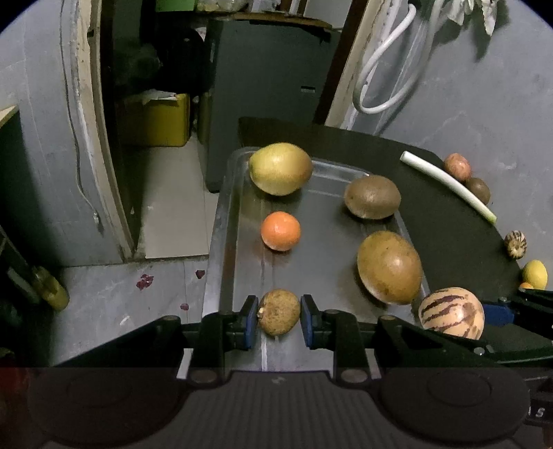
distance from camera to the point at (353, 100) - 54.4 centimeters
tray pixel - (221, 221)
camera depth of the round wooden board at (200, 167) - can't see any round wooden board
